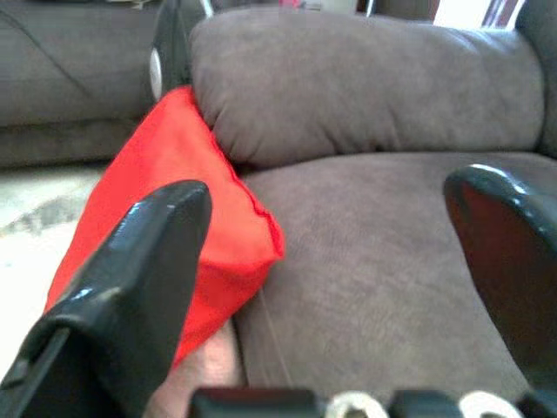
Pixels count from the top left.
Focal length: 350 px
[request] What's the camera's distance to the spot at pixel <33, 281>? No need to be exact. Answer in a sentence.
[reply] The depth is 82 centimetres.
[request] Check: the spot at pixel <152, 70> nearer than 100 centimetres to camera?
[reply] yes
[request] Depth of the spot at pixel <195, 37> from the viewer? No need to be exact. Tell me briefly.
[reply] About 52 centimetres.
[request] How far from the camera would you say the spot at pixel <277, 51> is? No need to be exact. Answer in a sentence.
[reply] That's 45 centimetres.
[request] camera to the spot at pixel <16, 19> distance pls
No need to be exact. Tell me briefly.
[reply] Approximately 88 centimetres.
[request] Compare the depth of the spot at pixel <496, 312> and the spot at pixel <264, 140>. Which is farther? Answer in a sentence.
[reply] The more distant is the spot at pixel <264, 140>.
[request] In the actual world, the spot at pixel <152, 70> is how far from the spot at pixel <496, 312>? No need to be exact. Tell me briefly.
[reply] roughly 82 centimetres
